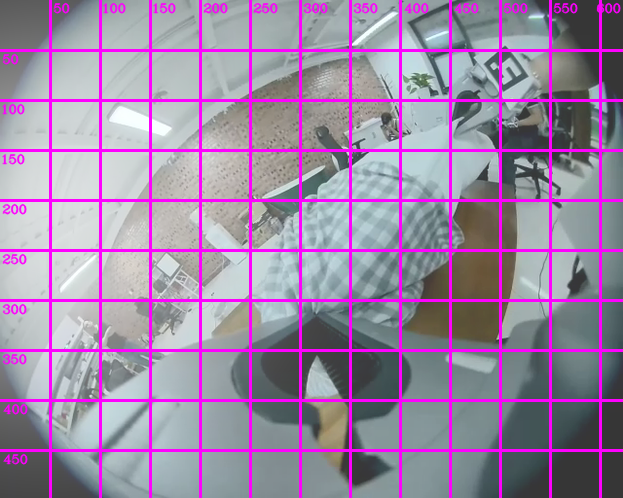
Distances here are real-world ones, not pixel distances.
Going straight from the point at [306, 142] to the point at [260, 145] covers 3.1 ft.
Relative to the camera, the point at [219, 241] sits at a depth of 8.1 ft.
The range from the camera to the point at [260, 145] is 8.0 ft.
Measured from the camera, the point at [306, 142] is 9.0 ft away.
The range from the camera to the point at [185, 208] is 7.6 ft.
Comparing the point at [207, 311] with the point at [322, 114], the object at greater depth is the point at [322, 114].
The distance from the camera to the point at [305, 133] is 8.7 ft.
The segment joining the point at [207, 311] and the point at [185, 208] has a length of 6.6 ft.
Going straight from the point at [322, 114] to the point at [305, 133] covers 2.1 ft.
